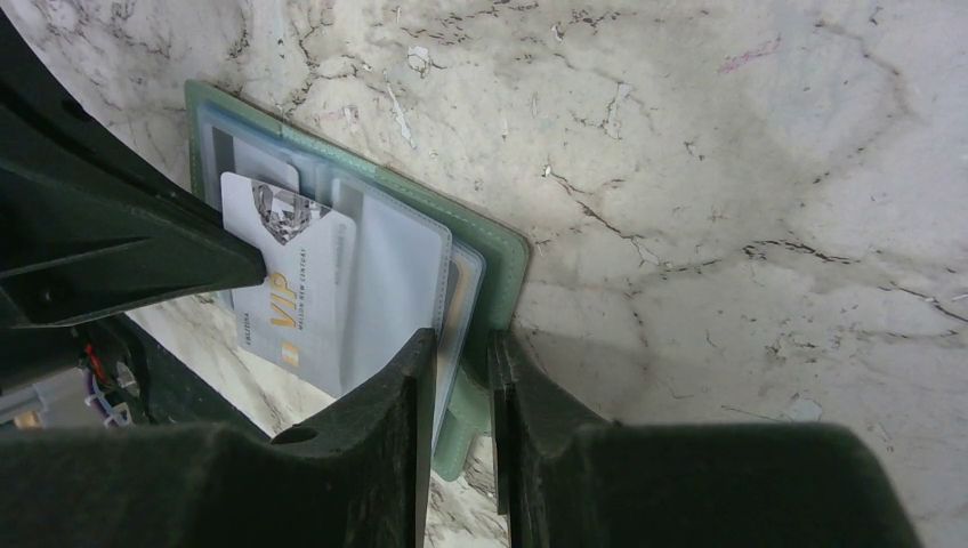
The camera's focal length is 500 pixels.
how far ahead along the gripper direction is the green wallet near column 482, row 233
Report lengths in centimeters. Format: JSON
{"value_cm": 1.9}
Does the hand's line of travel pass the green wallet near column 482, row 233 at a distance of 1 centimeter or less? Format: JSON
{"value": false}
